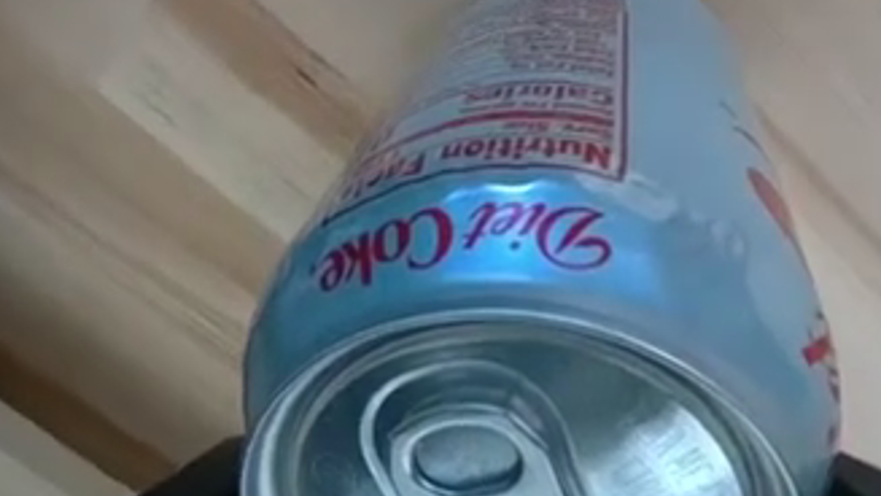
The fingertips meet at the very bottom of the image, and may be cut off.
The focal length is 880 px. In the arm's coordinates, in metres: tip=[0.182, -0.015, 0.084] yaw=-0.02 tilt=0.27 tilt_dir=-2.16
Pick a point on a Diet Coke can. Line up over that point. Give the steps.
Diet Coke can: at (553, 451)
Where the gripper would land: (530, 476)
Gap right in the picture: about 0.003 m
Gap up in the picture: about 0.017 m
Picture right, in the arm's axes = (cos(yaw), sin(yaw)) = (cos(-0.02), sin(-0.02)) = (1.000, -0.020)
Picture up, in the arm's axes = (-sin(yaw), cos(yaw)) = (0.020, 1.000)
Move = gap right * picture right + gap up * picture up = 0.003 * (1.000, -0.020) + 0.017 * (0.020, 1.000) = (0.003, 0.017) m
Goal = tip + move = (0.182, -0.015) + (0.003, 0.017) = (0.185, 0.002) m
Distance to move = sqrt(0.003^2 + 0.017^2) = 0.017 m
Lined up already (within 0.02 m)? 0.017 < 0.02, so yes
